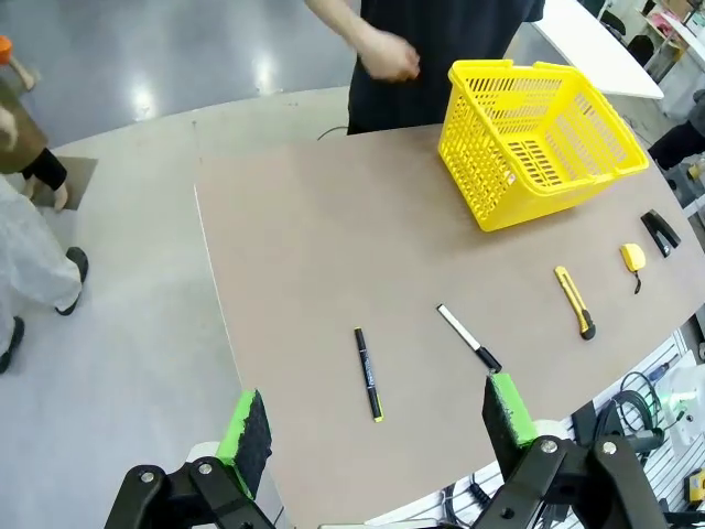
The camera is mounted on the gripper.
Which of point (362,191) and point (22,115) is at the greater distance from the camera?
point (22,115)

Tell me the distance between the camera and point (524,186). In cm, please.
approximately 48.2 cm

Looking at this photo, what's the depth of point (314,243), in cm?
approximately 60.0 cm

What is the distance between the camera and point (154,267), in cm?
approximately 143.0 cm

